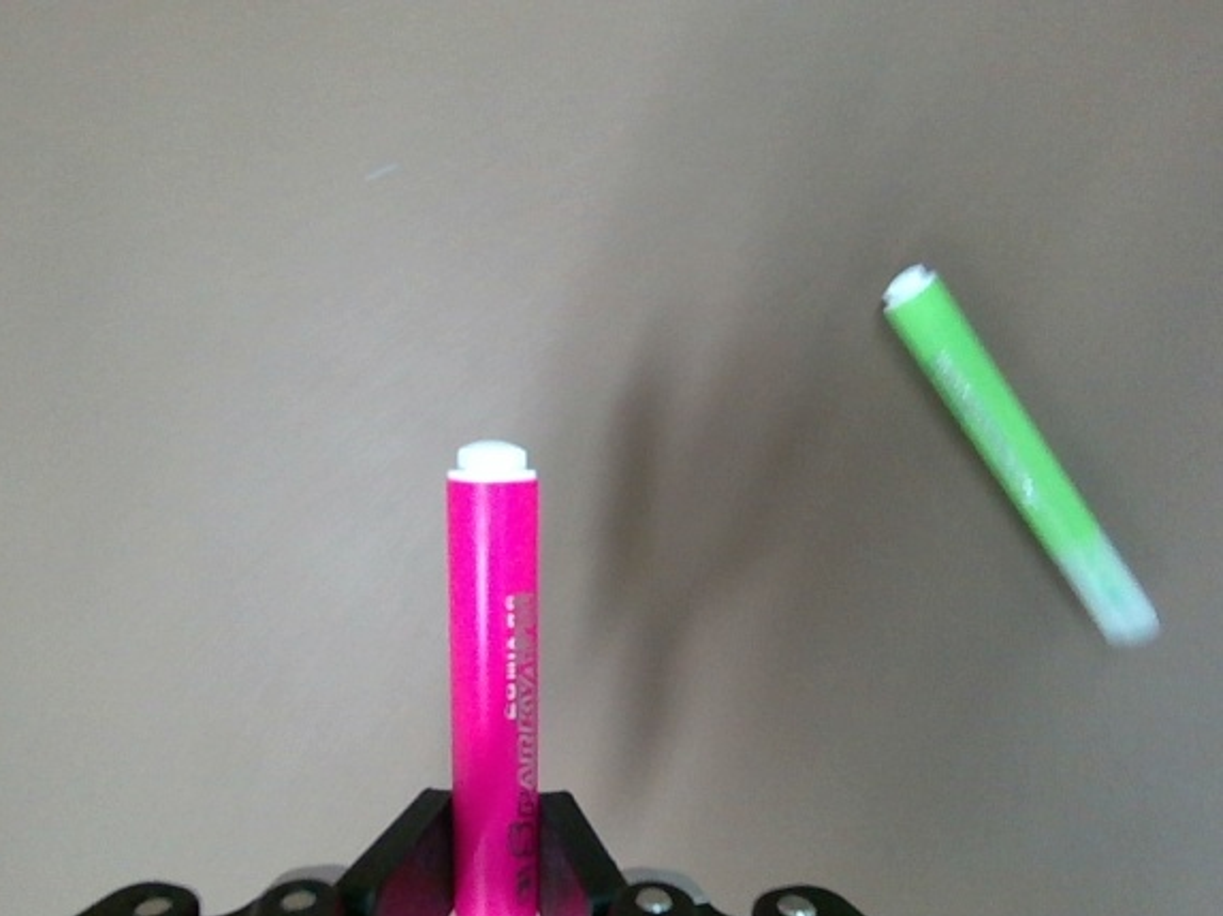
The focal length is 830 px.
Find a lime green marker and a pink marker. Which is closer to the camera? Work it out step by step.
Lime green marker: at (927, 319), depth ≈ 23.5 cm
Pink marker: at (489, 492), depth ≈ 13.8 cm
Depths: 13.8 < 23.5
Answer: pink marker
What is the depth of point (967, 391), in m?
0.24
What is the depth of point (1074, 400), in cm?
24.5
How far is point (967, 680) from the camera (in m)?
0.26
